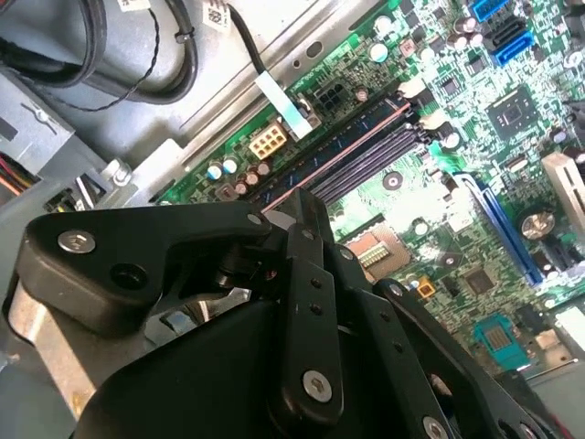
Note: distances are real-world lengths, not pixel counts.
the point at 93,66 to the point at 158,353 straight line:
6.3 in
the point at 525,102 camera range:
7.6 in
the point at 547,243 observed depth:
9.2 in
camera-nearest of the point at 309,48 and the point at 311,367:
the point at 311,367
sensor-to-point at 93,66 distance:
6.7 in
the point at 27,241 range from camera:
2.5 in
